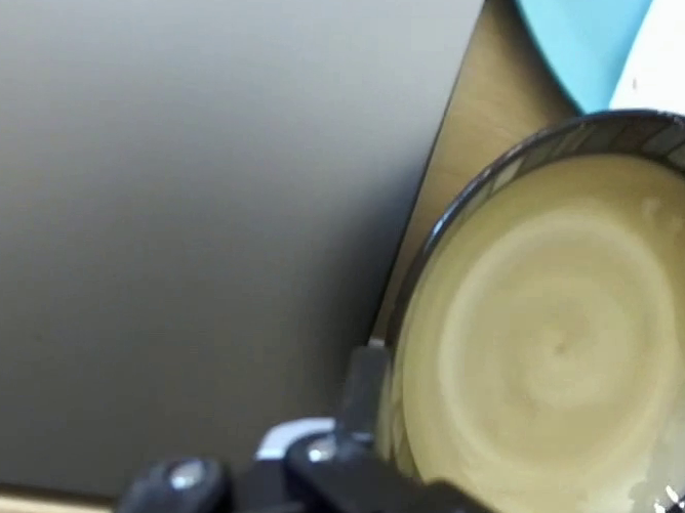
Input: Tell which is farther away: the spot at pixel column 111, row 217 or the spot at pixel column 486, row 70. Answer in a sentence.
Output: That's the spot at pixel column 486, row 70.
Input: What depth does the camera see the spot at pixel column 31, row 494 at? Tell me briefly.
Output: Roughly 0.275 m.
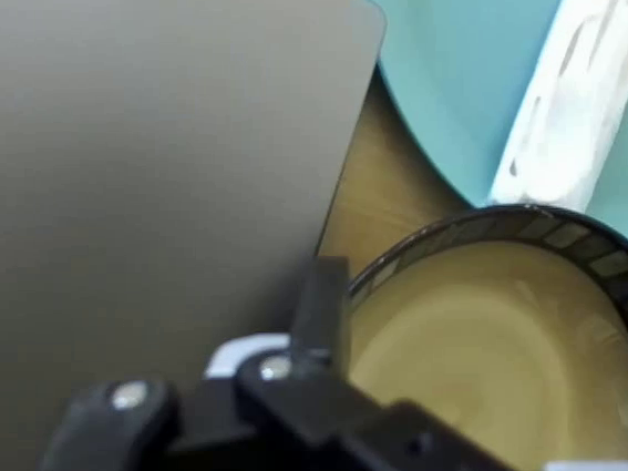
Input: Tell which is farther away: the spot at pixel column 141, row 241 or the bowl located at column 496, row 338. Answer in a sentence.
Output: That's the bowl located at column 496, row 338.
Input: What depth does the camera see the white wrapped packet located at column 600, row 39 at? Tell me briefly.
Output: Roughly 0.370 m.
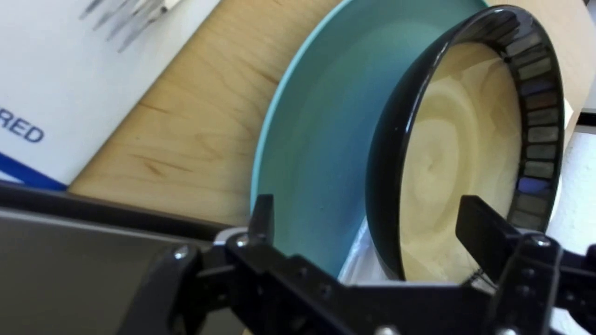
Input: Tell which is farther away: the green plate located at column 321, row 140 or the bowl located at column 447, row 149. Answer in a sentence.
Output: That's the bowl.
Input: What depth does the camera see the spot at pixel column 113, row 92 at? Tell me briefly.
Output: Roughly 0.149 m.
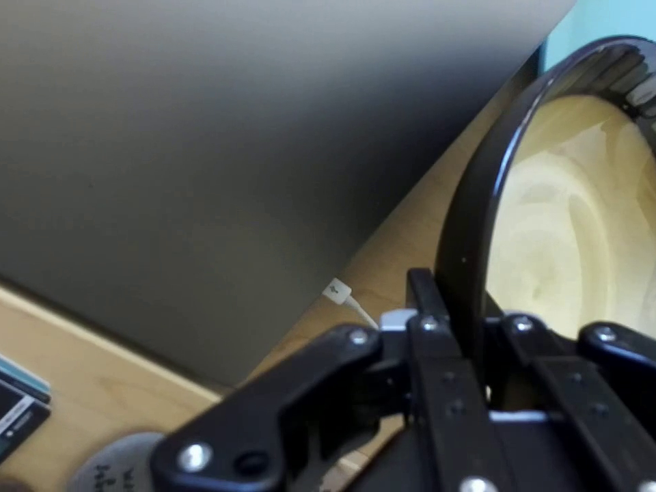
Input: Tell which is farther away: the spot at pixel column 631, row 333 or the bowl located at column 579, row 226. Answer in a sentence.
Output: That's the bowl located at column 579, row 226.
Input: What depth does the camera see the spot at pixel column 489, row 149 at? Tell me briefly.
Output: Roughly 0.151 m.
